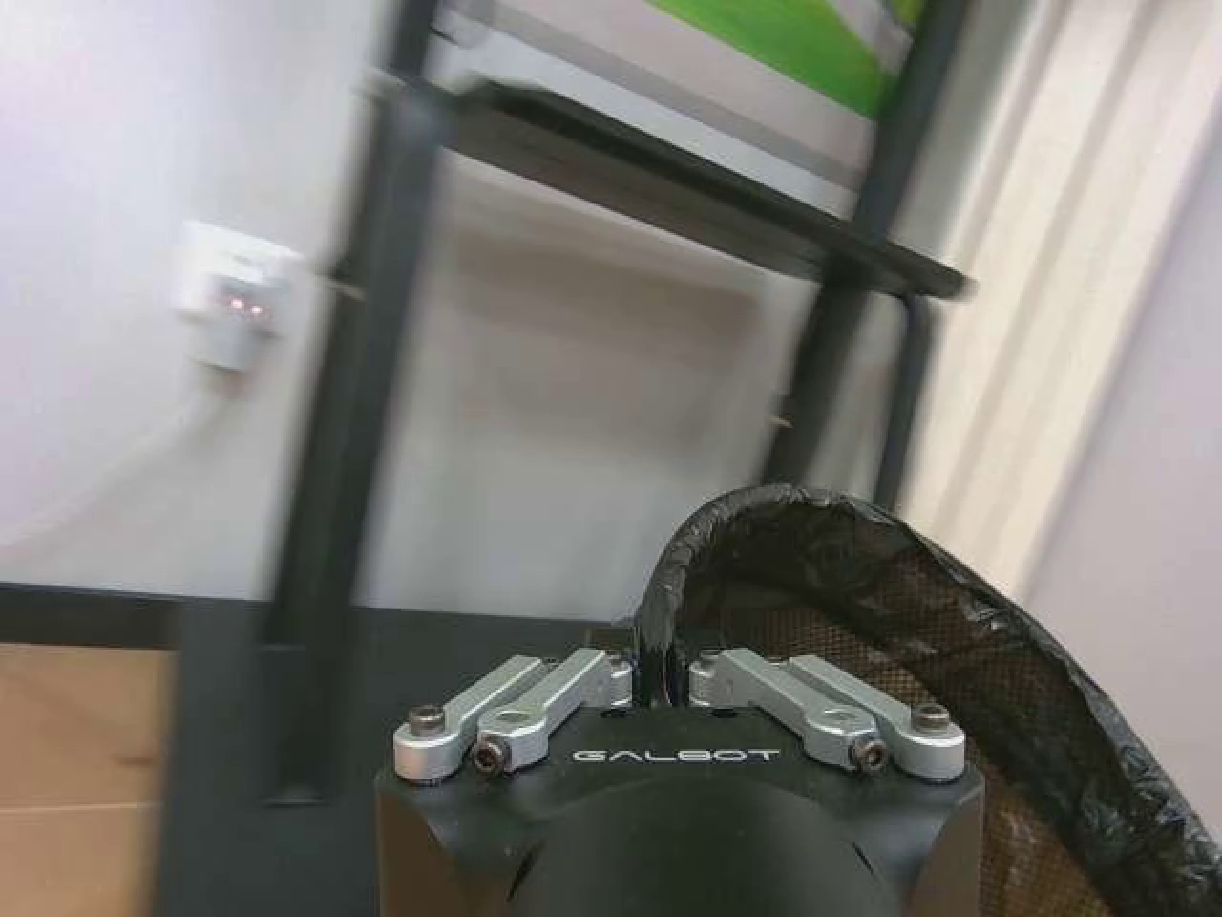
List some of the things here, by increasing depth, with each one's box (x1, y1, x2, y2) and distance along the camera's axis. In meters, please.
1. black metal rack: [0, 0, 970, 917]; 0.515 m
2. white power plug: [176, 222, 300, 373]; 0.683 m
3. white wall socket: [174, 222, 302, 319]; 0.690 m
4. cream curtain: [903, 0, 1222, 598]; 0.894 m

